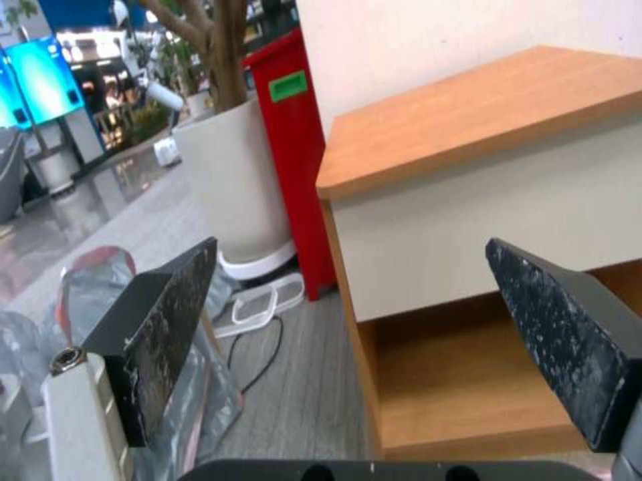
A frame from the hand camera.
**Question:** Tell me which of the spot at pixel x=339, y=182 and the spot at pixel x=173, y=176 is more distant from the lens.
**Answer:** the spot at pixel x=173, y=176

**Question:** Looking at this photo, what's the depth of the spot at pixel x=368, y=280 in mm? No need to be exact.
**Answer:** 432 millimetres

**Question:** What's nearer the camera in this picture, the table at x=481, y=107 or the spot at pixel x=307, y=246?
**Answer:** the table at x=481, y=107

**Question:** Depth reading at the spot at pixel x=215, y=421 in mm? No need to be exact.
**Answer:** 745 millimetres

**Question:** I want to know how far the spot at pixel x=417, y=128 is from the camera. Report lengths in mm. No need to be exact.
**Answer:** 443 millimetres

**Question:** Compute the depth of the spot at pixel x=51, y=92 in camera coordinates. Report lengths in mm. No need to be exact.
**Answer:** 4802 millimetres

**Question:** If you measured straight from the table at x=481, y=107 to the spot at pixel x=173, y=176 with a ruler, what would you get in mm? No need to be exact.
**Answer:** 3526 millimetres

